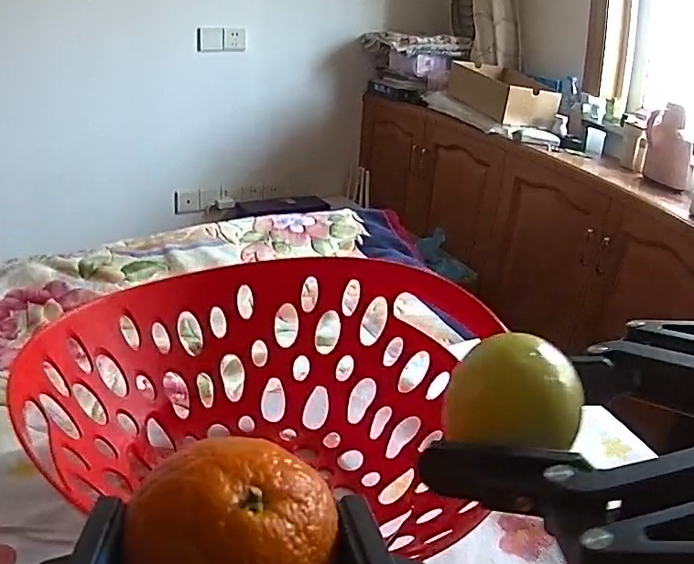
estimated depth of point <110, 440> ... 0.27 metres
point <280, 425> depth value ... 0.35 metres
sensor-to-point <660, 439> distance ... 1.27 metres
